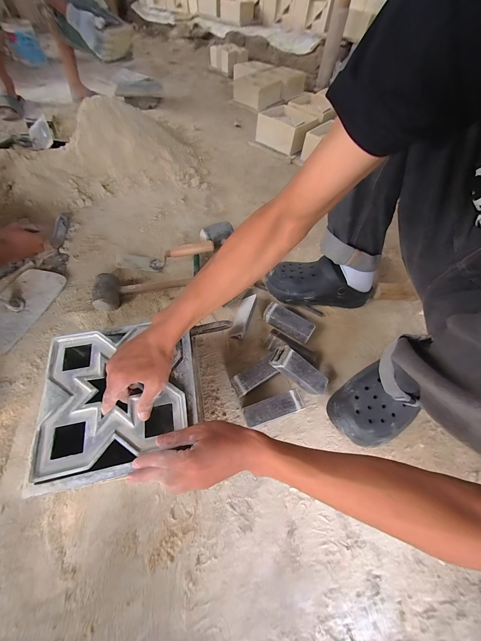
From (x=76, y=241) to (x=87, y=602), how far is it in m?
0.791

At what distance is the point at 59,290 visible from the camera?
58.7 cm

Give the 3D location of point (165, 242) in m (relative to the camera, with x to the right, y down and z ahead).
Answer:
(-0.236, -0.248, 0.724)

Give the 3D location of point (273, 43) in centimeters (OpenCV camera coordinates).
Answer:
(26.4, -221.8, 180.3)

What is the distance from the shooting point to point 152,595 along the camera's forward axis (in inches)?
13.47

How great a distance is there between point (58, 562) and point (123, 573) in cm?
10.3

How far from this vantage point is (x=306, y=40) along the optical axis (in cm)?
175.2

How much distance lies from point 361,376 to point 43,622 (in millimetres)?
609

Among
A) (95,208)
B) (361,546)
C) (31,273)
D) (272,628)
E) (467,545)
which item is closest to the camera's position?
(467,545)

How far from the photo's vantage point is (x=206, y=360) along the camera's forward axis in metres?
0.524

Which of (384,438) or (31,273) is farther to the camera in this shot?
(31,273)

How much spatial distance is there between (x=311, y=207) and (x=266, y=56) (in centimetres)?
246.3

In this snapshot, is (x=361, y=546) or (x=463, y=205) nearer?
(x=463, y=205)

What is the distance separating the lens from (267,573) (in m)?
0.352

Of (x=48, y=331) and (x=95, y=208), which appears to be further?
(x=95, y=208)

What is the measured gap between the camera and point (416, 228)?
15.81 inches

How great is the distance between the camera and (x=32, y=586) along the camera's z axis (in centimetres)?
34.7

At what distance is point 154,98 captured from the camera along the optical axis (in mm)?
1249

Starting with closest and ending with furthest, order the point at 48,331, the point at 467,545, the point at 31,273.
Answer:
the point at 467,545
the point at 48,331
the point at 31,273

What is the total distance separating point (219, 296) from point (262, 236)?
102 mm

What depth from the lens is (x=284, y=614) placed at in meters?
0.334

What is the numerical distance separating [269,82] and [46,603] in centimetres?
212.1

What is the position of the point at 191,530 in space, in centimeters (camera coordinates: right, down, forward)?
(-7.9, 34.0, 37.8)
